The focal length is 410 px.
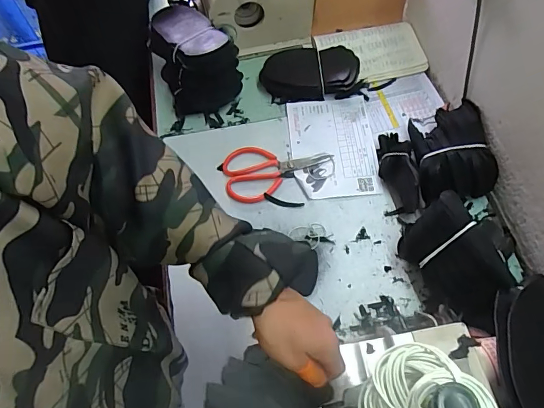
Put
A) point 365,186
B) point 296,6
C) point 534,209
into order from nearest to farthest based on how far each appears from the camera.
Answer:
point 534,209
point 365,186
point 296,6

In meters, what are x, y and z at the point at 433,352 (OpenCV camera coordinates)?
(0.099, 0.091, 0.247)

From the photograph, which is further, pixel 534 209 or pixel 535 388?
pixel 534 209

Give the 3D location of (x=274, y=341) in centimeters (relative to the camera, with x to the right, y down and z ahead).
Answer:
(0.2, 12.2, 36.1)

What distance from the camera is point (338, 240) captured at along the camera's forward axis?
2.103 feet

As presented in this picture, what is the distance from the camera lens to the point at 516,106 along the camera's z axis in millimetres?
584

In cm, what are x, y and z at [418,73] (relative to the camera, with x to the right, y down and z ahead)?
(28.3, -25.2, 78.0)

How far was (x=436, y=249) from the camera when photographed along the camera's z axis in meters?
0.55

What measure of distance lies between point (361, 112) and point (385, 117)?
0.148 ft

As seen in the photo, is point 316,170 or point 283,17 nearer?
point 316,170

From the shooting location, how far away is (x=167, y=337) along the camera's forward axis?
1.362ft

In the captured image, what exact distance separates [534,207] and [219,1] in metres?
0.62

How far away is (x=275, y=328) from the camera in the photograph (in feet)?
1.18

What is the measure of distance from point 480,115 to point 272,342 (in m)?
0.51

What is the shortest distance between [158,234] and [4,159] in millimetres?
138

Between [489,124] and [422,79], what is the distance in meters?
0.19

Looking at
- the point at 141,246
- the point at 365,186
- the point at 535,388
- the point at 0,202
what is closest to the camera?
the point at 0,202

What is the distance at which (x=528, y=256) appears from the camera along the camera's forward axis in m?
0.60

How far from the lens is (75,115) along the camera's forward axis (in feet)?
0.99

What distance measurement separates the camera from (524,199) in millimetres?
587

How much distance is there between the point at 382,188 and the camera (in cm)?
67.8

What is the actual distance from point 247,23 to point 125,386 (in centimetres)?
68.3

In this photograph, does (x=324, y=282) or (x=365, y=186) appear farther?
(x=365, y=186)
